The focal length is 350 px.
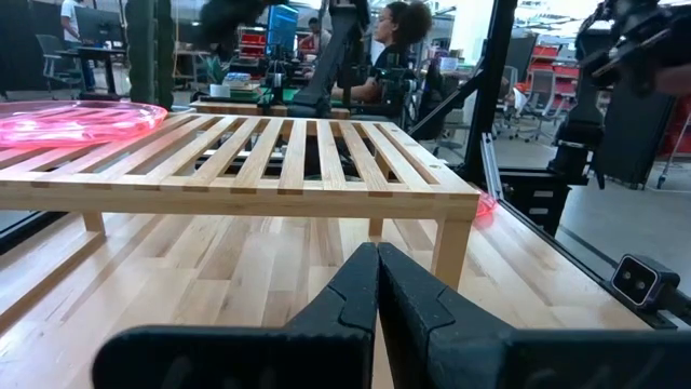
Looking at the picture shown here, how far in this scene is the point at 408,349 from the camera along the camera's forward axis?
7.0cm

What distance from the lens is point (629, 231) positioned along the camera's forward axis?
2.703 metres

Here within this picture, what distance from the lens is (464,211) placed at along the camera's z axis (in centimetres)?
23.2

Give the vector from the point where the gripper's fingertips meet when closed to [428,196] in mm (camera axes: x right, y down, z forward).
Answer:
(41, -20, 114)

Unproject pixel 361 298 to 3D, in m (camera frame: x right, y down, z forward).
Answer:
(0.003, 0.020, 0.068)

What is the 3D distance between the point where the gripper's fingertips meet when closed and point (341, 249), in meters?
0.373

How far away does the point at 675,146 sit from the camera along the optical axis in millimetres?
3806

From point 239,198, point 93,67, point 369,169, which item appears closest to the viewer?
point 239,198

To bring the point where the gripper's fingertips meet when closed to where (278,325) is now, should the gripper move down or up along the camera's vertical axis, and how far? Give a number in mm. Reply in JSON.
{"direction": "down", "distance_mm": 104}

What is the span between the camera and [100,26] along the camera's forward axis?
16.125 ft

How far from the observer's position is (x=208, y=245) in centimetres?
46.4

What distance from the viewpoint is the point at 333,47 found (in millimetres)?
761

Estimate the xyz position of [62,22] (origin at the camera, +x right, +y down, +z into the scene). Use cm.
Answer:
(-404.2, -247.5, 489.4)

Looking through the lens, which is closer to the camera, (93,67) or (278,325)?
(278,325)

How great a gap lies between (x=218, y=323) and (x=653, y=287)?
17.91 inches

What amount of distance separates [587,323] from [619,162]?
4.295 meters

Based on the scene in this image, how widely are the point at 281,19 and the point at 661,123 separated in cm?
370.8

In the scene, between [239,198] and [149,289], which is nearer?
[239,198]

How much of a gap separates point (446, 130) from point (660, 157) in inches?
179.94

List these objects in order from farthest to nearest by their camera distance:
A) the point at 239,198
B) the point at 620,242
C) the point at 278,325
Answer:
the point at 620,242 > the point at 278,325 > the point at 239,198

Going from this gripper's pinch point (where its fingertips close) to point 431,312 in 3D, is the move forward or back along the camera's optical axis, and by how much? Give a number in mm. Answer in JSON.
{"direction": "back", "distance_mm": 46}

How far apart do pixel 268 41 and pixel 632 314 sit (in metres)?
2.780

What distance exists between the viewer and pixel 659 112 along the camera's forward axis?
3.367 metres

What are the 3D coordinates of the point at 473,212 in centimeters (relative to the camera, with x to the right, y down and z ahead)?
(8.4, 1.0, 23.5)

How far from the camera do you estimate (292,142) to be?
0.311 metres

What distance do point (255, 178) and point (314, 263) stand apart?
0.778 feet

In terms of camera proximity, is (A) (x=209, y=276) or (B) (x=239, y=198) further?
(A) (x=209, y=276)
